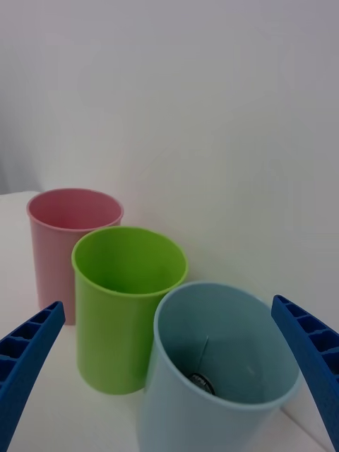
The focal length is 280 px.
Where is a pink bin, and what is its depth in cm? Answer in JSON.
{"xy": [51, 263], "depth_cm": 46.7}
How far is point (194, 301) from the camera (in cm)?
38.1
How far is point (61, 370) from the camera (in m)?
0.458
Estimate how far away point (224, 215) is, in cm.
48.1
